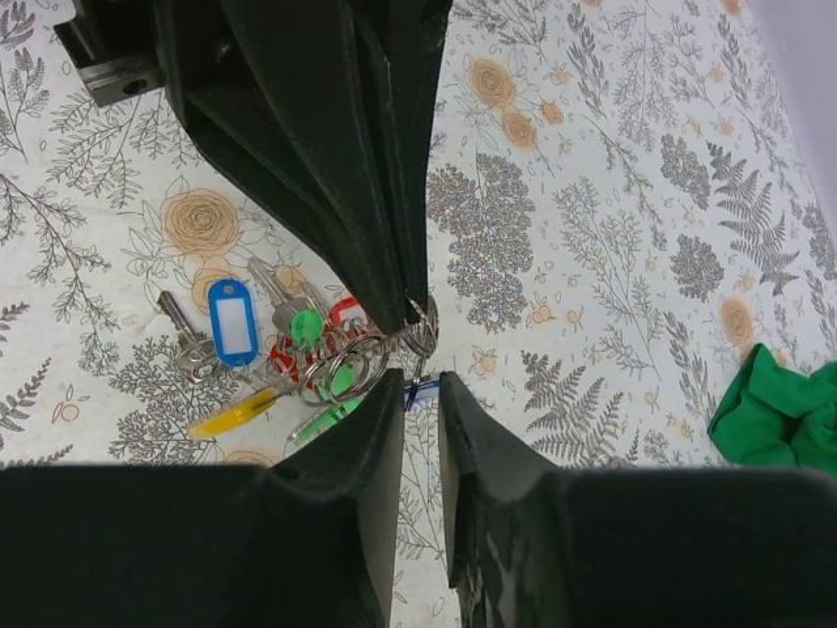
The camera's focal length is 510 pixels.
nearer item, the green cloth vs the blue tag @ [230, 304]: the blue tag
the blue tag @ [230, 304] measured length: 48 mm
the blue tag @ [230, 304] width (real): 21 mm
